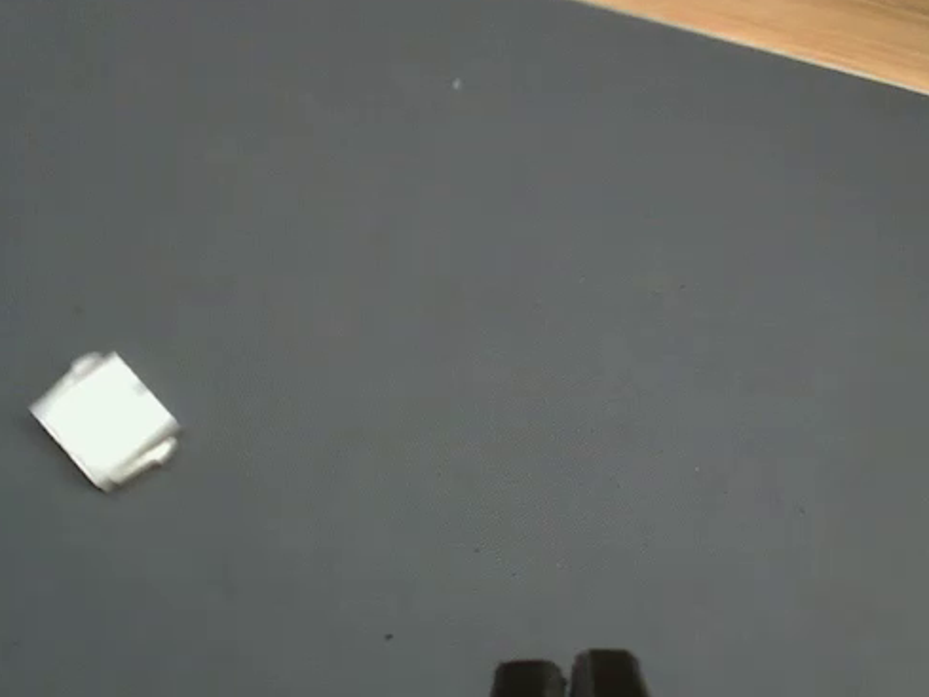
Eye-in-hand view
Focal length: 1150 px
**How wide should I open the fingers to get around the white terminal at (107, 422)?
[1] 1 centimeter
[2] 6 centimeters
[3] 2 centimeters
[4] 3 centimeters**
[4]

